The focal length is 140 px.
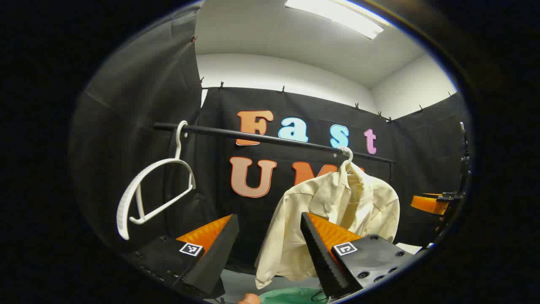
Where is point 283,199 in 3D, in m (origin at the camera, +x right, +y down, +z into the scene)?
(0.041, 0.163, 0.400)

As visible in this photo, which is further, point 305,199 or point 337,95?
point 337,95

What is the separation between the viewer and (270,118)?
3.128 ft

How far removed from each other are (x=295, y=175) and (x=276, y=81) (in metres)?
1.31

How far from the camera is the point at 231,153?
2.947 feet

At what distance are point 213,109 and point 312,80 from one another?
1.41 metres

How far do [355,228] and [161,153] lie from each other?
79.3cm

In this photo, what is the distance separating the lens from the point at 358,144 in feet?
3.02

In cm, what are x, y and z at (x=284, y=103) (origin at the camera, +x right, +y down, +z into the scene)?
(11.5, -45.2, 100.3)

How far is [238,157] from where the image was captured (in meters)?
0.89

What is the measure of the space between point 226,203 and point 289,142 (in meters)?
0.78

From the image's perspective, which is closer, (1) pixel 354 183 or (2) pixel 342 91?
(1) pixel 354 183

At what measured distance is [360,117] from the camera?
1.00m

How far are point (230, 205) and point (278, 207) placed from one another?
0.58 metres

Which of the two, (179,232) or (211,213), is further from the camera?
(211,213)

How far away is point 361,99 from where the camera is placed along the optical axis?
1.60 m

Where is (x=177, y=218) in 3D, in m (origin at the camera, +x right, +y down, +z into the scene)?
(-0.551, 0.436, 0.578)

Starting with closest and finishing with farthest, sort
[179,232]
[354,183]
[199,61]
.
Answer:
[354,183] < [179,232] < [199,61]

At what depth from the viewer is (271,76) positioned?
4.750ft

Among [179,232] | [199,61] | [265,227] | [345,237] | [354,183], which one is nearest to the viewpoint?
[345,237]

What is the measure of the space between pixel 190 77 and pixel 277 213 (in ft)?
3.16

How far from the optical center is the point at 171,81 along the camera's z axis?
43.2 centimetres

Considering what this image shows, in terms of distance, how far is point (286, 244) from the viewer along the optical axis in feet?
1.14
